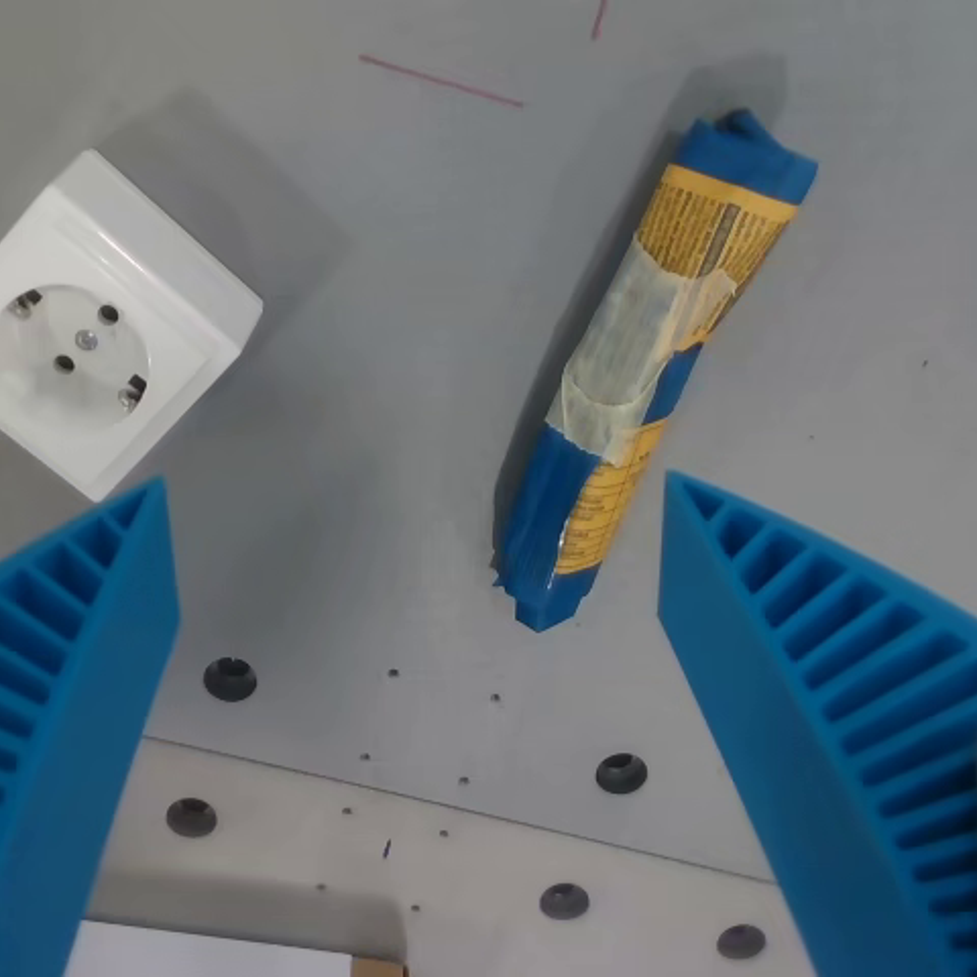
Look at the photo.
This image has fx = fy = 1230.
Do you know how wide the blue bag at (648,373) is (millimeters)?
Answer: 33 millimeters
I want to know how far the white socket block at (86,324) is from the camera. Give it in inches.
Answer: 12.7 inches
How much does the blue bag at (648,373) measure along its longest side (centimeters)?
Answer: 14.5 centimeters
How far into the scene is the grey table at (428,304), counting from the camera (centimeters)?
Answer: 35.5 centimeters
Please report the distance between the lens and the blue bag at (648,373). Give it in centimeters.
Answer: 32.9 centimeters
